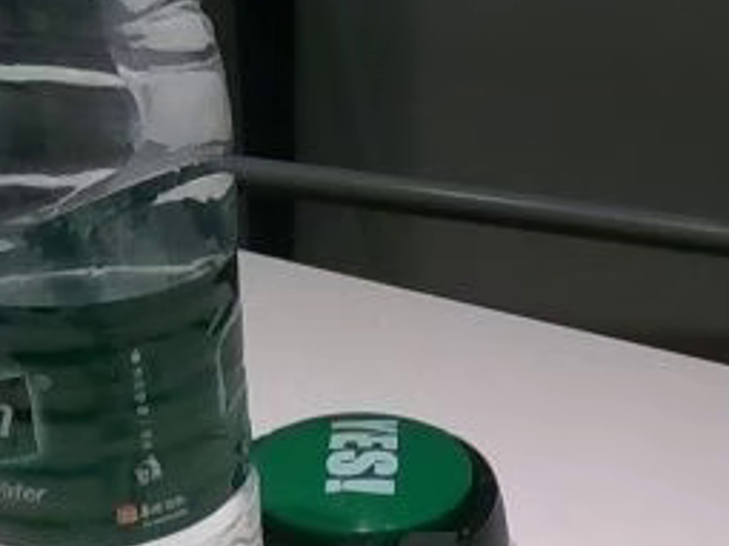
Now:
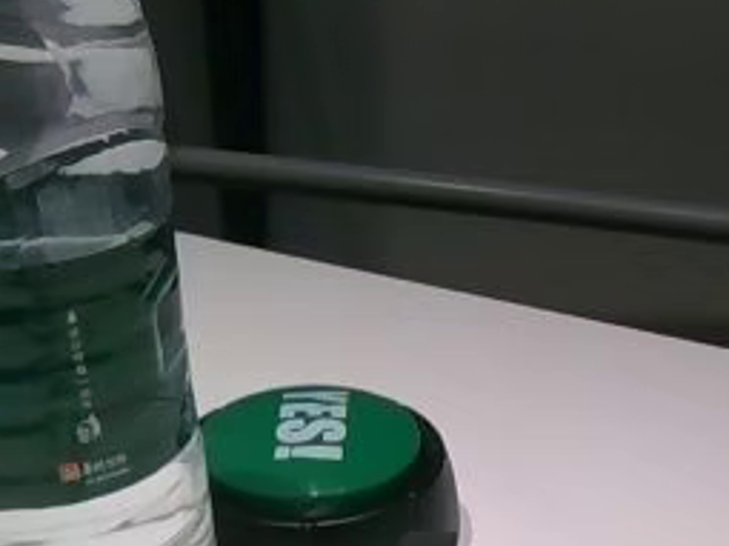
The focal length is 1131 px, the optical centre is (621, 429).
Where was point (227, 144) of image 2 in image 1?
[258, 150]
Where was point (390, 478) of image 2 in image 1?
[441, 514]
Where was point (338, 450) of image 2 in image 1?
[390, 484]
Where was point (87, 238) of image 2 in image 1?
[154, 274]
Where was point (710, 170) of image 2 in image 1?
out of view
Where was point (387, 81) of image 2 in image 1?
[419, 91]
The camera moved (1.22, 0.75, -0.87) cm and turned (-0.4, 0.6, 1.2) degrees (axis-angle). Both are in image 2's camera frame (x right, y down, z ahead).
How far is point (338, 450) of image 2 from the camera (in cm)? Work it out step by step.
Match in image 1: (390, 484)
Lens distortion: small
With the camera's turn undone = (390, 484) rotated by (0.4, -0.6, -1.2) degrees = (379, 481)
Parallax in x = 379 - 338 = 41 px
Pixels from centre = 379 - 621 = -242 px
Depth = (focal length · move right - pixels from centre · move ahead) / parallax = (1131 · 1.22 - (-242) · (-0.87)) / 41 = (1379.82 - 210.54) / 41 = 1169.28 / 41 = 28.5 cm
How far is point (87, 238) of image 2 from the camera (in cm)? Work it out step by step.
Match in image 1: (154, 274)
Lens distortion: small
With the camera's turn undone = (154, 274) rotated by (0.4, -0.6, -1.2) degrees = (136, 275)
Parallax in x = 136 - 87 = 49 px
Pixels from centre = 136 - 621 = -485 px
Depth = (focal length · move right - pixels from centre · move ahead) / parallax = (1131 · 1.22 - (-485) · (-0.87)) / 49 = (1379.82 - 421.95) / 49 = 957.87 / 49 = 19.5 cm
